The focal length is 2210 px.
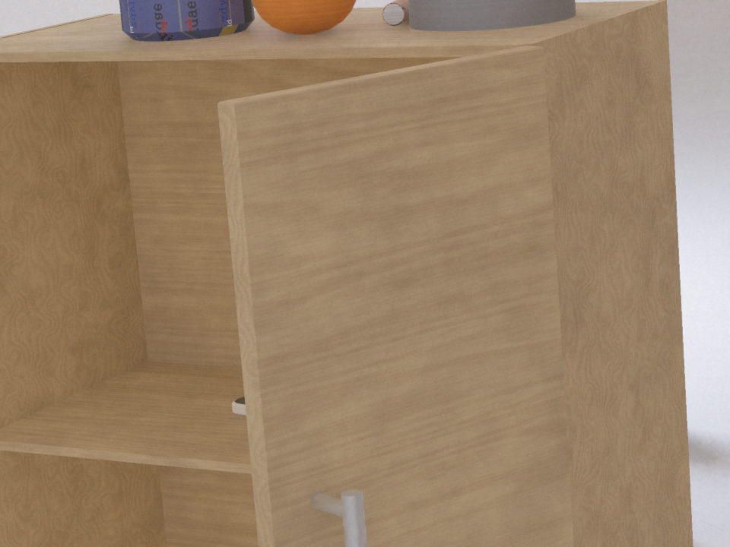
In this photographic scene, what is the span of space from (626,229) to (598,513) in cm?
17.3

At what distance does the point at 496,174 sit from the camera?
1191 millimetres

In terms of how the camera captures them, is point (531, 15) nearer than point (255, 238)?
No

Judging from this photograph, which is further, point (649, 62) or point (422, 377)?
point (649, 62)

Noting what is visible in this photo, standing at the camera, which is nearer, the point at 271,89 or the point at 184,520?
the point at 271,89

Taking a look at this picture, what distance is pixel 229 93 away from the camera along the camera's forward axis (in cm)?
155.7

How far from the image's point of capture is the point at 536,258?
1.22 metres

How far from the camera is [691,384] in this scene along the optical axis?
2.43m

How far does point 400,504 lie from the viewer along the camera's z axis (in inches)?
46.24

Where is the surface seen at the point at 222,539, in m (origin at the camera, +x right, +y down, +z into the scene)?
(-0.106, 0.199, 1.649)

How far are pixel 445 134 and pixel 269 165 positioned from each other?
0.12 meters

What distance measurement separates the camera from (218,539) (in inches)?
64.98

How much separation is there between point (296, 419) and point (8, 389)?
0.43 m

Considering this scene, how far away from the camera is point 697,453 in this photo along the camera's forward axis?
219.1 cm

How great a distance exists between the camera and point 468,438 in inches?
47.29

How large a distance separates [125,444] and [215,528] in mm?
233

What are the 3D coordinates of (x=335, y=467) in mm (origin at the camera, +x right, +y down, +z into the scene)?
(-15, 100, 1143)

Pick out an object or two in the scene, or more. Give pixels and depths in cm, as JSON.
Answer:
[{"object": "battery", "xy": [396, 12], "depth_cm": 136.2}]
